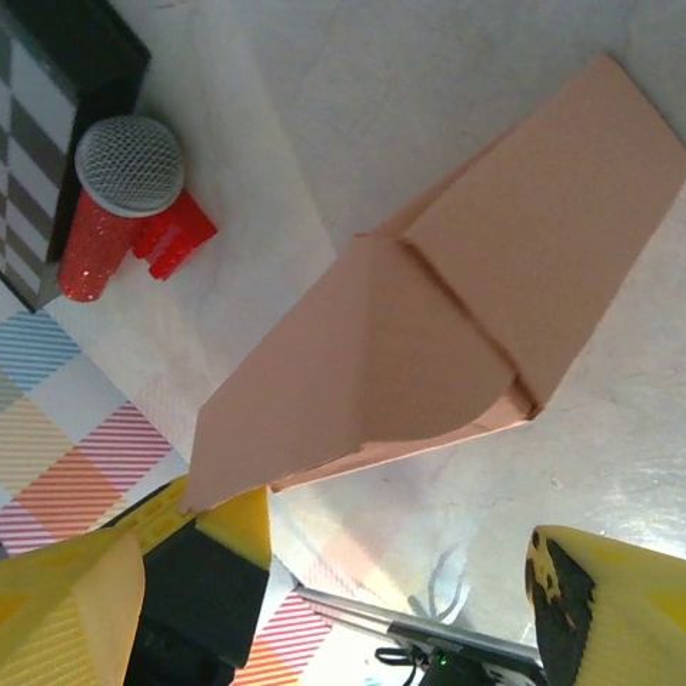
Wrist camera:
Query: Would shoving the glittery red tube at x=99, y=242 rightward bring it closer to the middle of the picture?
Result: Yes.
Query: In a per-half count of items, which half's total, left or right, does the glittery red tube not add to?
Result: Right.
